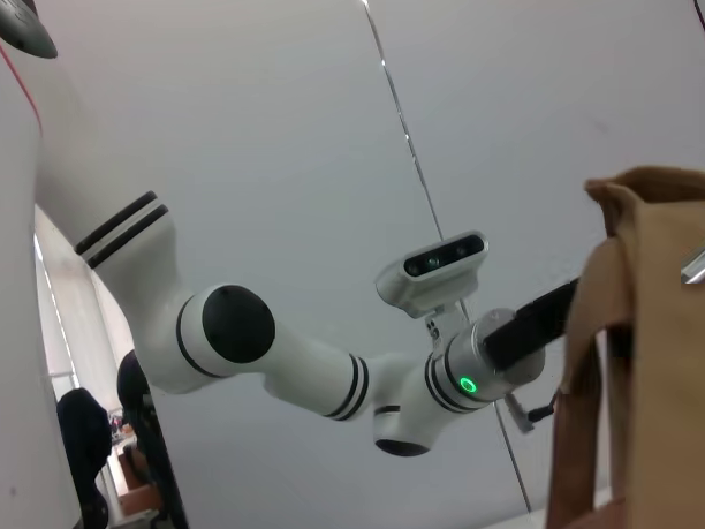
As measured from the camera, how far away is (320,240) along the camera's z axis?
888mm

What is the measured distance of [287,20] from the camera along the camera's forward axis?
0.909m

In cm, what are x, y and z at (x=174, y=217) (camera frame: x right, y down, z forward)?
(-22.3, -5.9, 87.8)

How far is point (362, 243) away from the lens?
89.1 cm

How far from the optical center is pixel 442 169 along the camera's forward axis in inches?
35.71

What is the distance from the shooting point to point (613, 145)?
36.19 inches

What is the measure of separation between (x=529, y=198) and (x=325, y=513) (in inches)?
18.73

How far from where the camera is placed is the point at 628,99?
92.3 cm

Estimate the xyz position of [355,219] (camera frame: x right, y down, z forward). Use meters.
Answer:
(0.004, -0.058, 0.893)

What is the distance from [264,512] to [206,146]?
0.461 meters

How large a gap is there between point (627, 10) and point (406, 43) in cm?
29.7

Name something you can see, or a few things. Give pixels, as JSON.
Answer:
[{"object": "bag", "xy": [654, 380]}]

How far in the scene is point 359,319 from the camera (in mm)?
883

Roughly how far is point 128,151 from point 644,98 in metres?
0.670

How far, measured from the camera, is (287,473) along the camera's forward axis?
0.868 meters
